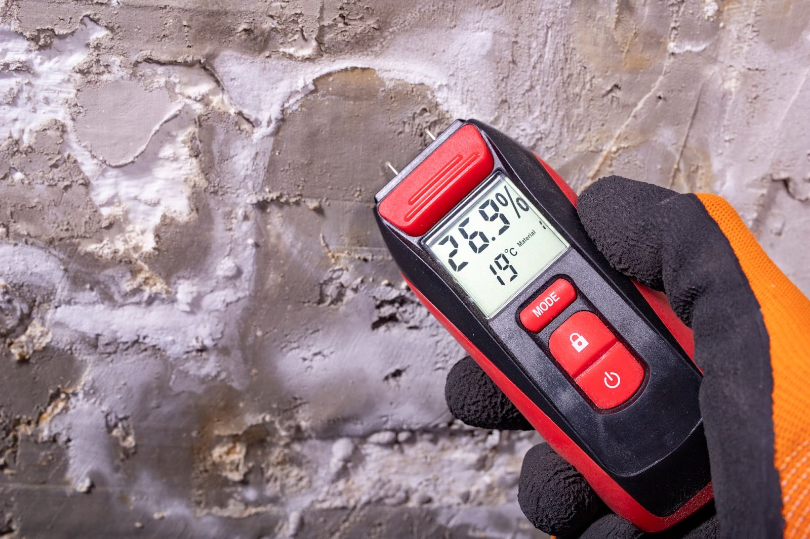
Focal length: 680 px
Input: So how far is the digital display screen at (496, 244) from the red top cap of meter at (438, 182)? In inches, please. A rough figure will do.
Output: 1 inch
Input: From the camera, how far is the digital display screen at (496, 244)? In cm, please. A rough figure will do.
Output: 19 centimetres
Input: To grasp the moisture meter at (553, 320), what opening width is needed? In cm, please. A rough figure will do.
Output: 5 centimetres
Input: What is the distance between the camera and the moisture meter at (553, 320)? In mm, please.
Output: 189 millimetres
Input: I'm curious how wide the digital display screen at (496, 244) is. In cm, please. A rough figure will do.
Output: 3 centimetres
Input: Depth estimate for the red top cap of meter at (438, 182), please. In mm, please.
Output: 193 millimetres
